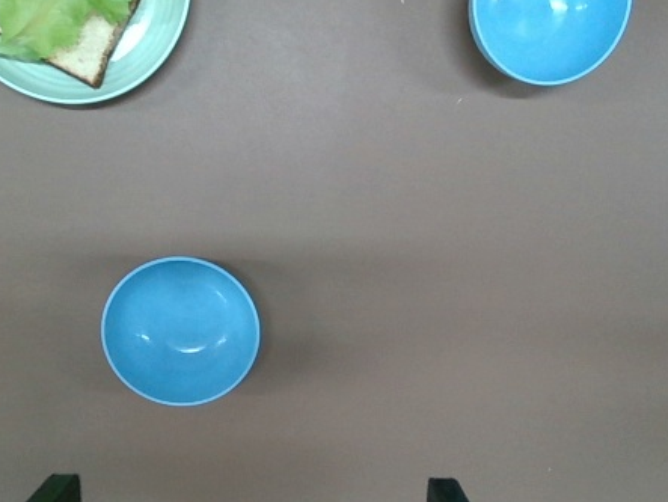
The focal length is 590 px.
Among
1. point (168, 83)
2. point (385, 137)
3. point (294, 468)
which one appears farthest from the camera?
point (294, 468)

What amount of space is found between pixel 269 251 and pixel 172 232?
0.293ft

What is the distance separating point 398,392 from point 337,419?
0.068 meters

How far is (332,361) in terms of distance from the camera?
0.570m

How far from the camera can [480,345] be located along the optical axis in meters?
0.590

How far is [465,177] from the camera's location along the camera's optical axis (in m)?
0.554

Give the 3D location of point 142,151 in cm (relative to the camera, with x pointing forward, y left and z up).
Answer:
(50.5, 16.8, 8.7)

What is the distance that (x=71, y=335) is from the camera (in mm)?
527

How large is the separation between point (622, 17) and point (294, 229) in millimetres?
325

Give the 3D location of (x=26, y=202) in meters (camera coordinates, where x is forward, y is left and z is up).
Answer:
(0.498, 0.271, 0.043)

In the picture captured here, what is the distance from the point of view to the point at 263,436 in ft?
1.887

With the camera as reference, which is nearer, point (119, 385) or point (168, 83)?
point (168, 83)

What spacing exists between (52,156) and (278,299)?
0.238 metres

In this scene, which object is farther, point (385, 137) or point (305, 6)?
point (385, 137)

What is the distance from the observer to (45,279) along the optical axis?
0.513 m

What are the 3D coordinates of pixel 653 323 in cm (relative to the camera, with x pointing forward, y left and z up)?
(61.4, -32.5, -7.4)

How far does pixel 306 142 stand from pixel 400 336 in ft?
0.682

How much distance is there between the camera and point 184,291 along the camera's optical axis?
0.528 m

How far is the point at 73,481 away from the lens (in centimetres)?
14.3

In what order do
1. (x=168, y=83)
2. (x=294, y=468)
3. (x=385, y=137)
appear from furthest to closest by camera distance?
(x=294, y=468)
(x=385, y=137)
(x=168, y=83)

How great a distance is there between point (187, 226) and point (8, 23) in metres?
0.213

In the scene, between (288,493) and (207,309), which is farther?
(288,493)

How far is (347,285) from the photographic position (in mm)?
557
